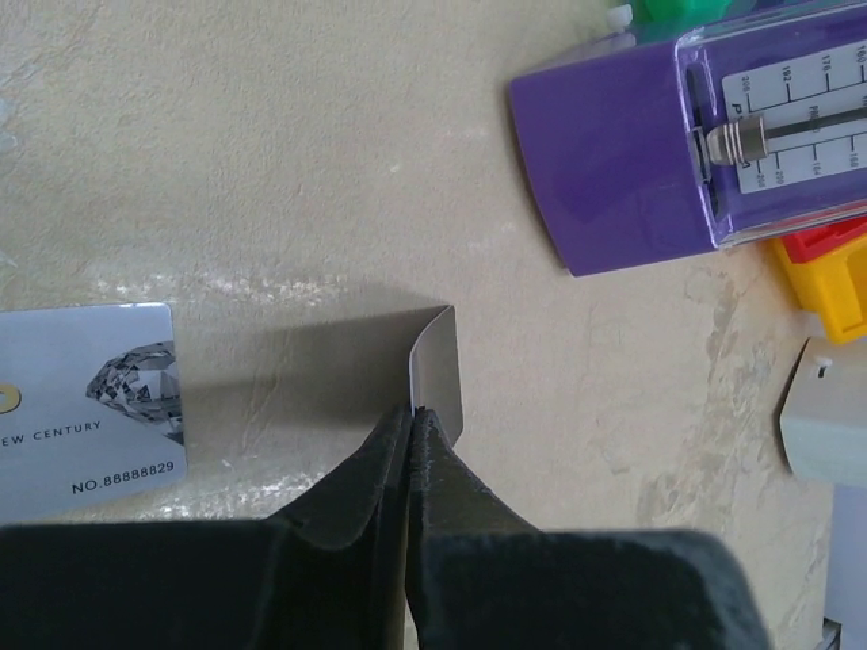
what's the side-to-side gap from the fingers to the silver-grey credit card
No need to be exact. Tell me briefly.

86mm to the left, roughly.

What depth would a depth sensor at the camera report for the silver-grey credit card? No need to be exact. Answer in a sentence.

That's 140mm.

